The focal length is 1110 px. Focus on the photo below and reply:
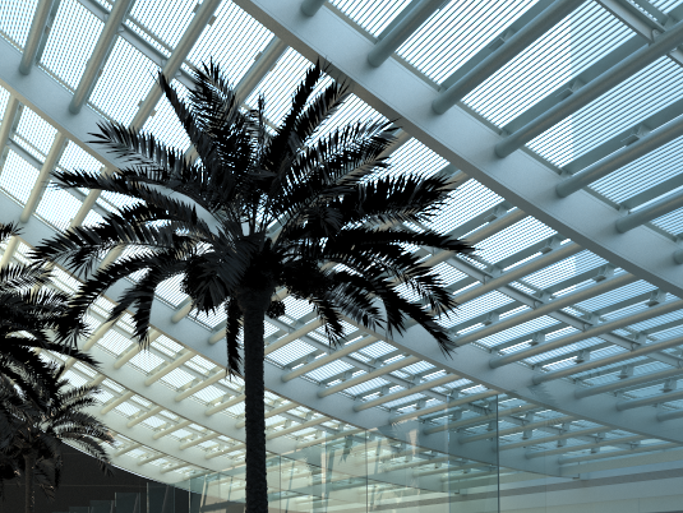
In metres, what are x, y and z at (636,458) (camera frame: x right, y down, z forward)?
(2.22, 1.51, 8.41)

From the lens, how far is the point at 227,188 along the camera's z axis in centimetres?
1239

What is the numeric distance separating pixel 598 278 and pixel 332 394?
1053 centimetres

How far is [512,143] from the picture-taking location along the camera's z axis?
46.4ft

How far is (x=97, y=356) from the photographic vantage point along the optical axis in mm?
30198

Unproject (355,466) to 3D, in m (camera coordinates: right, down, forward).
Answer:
(0.18, 2.37, 12.65)

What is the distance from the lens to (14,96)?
18742mm

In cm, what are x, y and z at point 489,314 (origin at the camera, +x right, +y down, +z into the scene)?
(253, 101, 1953)

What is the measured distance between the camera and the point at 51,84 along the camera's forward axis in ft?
61.7

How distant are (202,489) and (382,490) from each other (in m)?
6.11

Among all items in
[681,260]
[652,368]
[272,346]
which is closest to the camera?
[652,368]

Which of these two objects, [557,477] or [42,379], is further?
[42,379]

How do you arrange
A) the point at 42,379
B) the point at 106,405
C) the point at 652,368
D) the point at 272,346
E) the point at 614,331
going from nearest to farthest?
the point at 652,368
the point at 42,379
the point at 614,331
the point at 272,346
the point at 106,405

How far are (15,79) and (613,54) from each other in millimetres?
9975

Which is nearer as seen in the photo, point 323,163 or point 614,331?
point 323,163

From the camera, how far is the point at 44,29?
17356 millimetres

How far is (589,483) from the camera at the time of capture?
8.89m

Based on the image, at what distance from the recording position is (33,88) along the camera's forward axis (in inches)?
735

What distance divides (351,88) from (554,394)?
5759 millimetres

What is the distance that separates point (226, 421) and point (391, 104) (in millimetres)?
18674

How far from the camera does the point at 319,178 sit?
497 inches

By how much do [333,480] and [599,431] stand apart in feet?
14.3

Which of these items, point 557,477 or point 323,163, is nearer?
point 557,477
